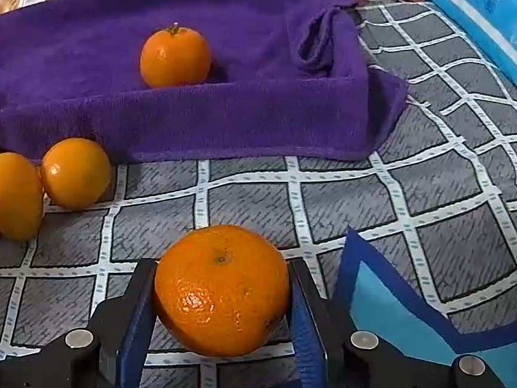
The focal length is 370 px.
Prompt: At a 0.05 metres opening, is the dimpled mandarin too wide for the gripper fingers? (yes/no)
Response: no

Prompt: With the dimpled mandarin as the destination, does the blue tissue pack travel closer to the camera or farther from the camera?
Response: closer

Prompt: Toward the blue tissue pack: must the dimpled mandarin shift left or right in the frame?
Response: right

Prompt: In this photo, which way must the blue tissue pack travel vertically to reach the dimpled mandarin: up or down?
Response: down

